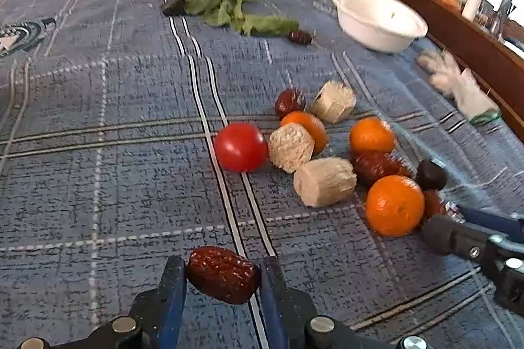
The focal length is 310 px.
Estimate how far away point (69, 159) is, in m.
0.176
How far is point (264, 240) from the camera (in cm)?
15.6
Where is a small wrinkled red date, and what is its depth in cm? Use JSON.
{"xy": [222, 281], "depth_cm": 11.3}
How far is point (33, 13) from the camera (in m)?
0.348
